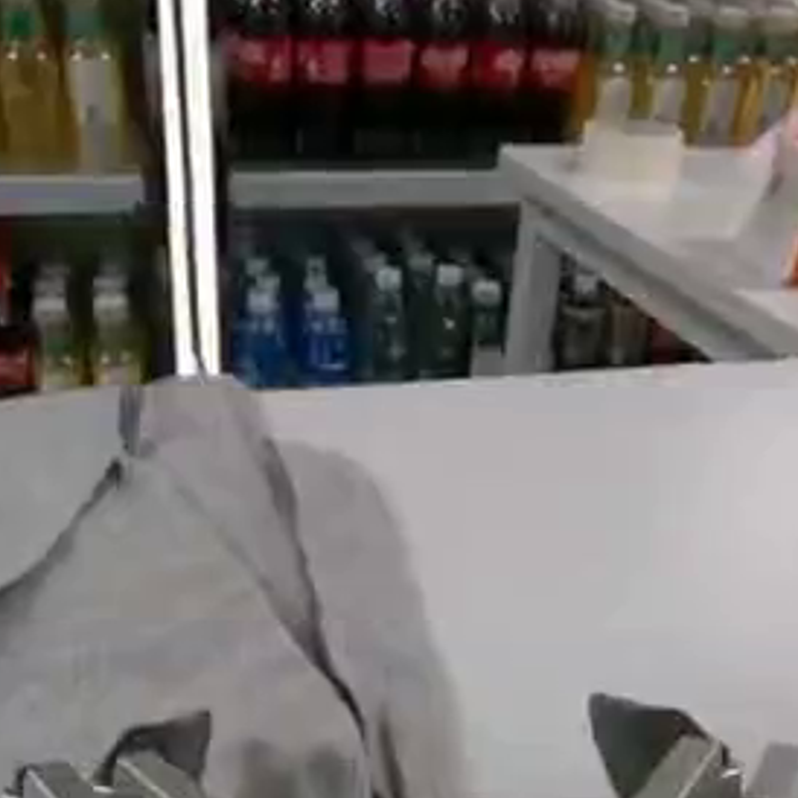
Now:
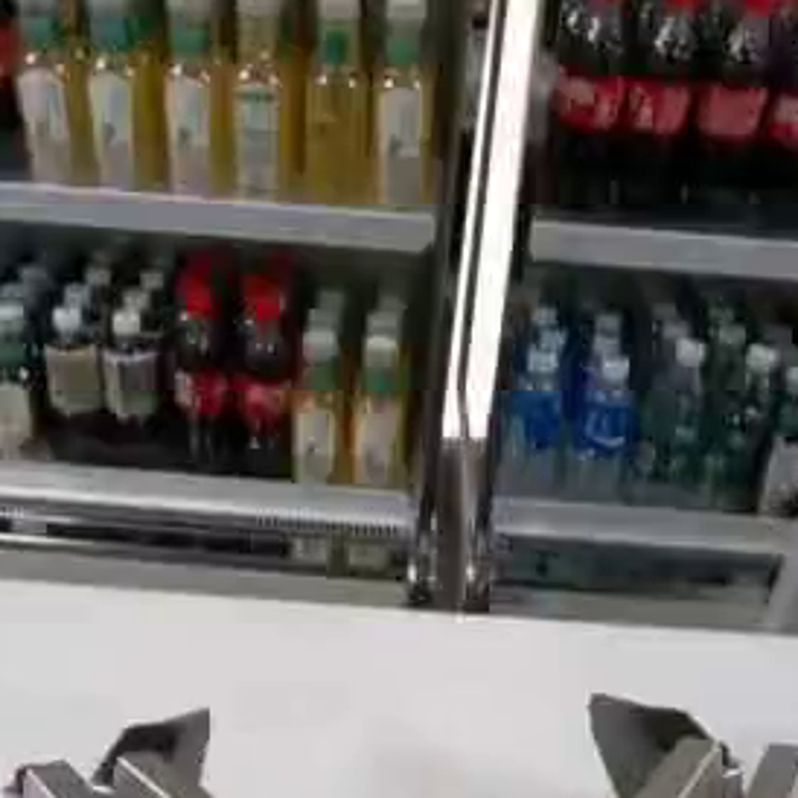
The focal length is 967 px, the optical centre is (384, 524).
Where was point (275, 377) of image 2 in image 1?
[12, 346]
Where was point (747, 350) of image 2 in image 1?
[436, 271]
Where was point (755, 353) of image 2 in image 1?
[443, 272]
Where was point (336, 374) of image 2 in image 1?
[70, 336]
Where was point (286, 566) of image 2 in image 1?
hidden
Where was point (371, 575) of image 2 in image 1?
hidden
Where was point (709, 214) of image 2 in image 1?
[382, 154]
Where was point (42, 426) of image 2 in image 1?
out of view
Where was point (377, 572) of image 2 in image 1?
hidden
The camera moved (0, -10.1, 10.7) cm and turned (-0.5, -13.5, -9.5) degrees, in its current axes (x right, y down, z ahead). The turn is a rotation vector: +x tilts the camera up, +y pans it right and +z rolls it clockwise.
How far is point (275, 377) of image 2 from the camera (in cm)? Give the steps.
Match in image 1: (12, 346)
Lens distortion: small
Without the rotation = (12, 346) rotated by (0.5, 13.5, 9.5) degrees = (287, 310)
Parallax in y = 310 - 377 = -67 px
Pixels from centre = 310 - 524 = -214 px
Depth = (focal length * move down - pixels from centre * move ahead) / parallax = (967 * (-10.1) - (-214) * 10.7) / (-67) = (-9766.7 - (-2289.8)) / (-67) = -7476.9 / (-67) = 111.6 cm
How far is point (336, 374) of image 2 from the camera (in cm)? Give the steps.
Match in image 1: (70, 336)
Lens distortion: small
Without the rotation = (70, 336) rotated by (0.5, 13.5, 9.5) degrees = (341, 307)
Parallax in y = 307 - 374 = -67 px
Pixels from centre = 307 - 524 = -217 px
Depth = (focal length * move down - pixels from centre * move ahead) / parallax = (967 * (-10.1) - (-217) * 10.7) / (-67) = (-9766.7 - (-2321.9)) / (-67) = -7444.8 / (-67) = 111.1 cm
